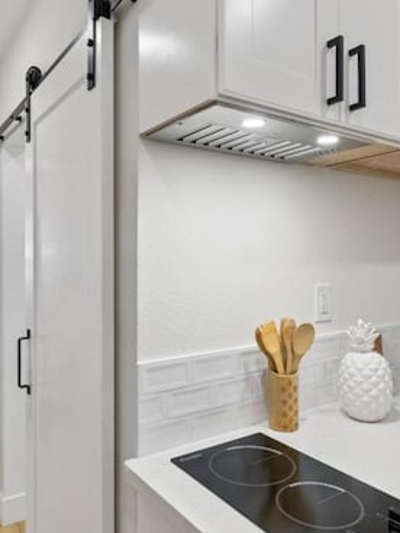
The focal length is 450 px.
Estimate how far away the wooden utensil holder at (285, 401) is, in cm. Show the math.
Opposite edges: (282, 374), (283, 432)
True span parallel to the image plane ≈ 15.9 cm
Span in pixels = √((283 − 282)² + (432 − 374)²) = 58 px
Depth = focal length × true span ÷ span in pixels = 450 × 15.9 ÷ 58 = 123.4 cm
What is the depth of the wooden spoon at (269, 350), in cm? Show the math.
Opposite edges: (263, 323), (278, 374)
True span parallel to the image plane ≈ 14.8 cm
Span in pixels = √((278 − 263)² + (374 − 323)²) = 53 px
Depth = focal length × true span ÷ span in pixels = 450 × 14.8 ÷ 53 = 125.7 cm
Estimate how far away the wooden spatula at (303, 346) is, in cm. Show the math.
Opposite edges: (308, 322), (296, 371)
True span parallel to the image plane ≈ 14.2 cm
Span in pixels = √((308 − 296)² + (371 − 322)²) = 50 px
Depth = focal length × true span ÷ span in pixels = 450 × 14.2 ÷ 50 = 127.8 cm
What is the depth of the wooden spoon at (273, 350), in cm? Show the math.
Opposite edges: (267, 321), (280, 374)
True span parallel to the image plane ≈ 15.2 cm
Span in pixels = √((280 − 267)² + (374 − 321)²) = 55 px
Depth = focal length × true span ÷ span in pixels = 450 × 15.2 ÷ 55 = 124.4 cm
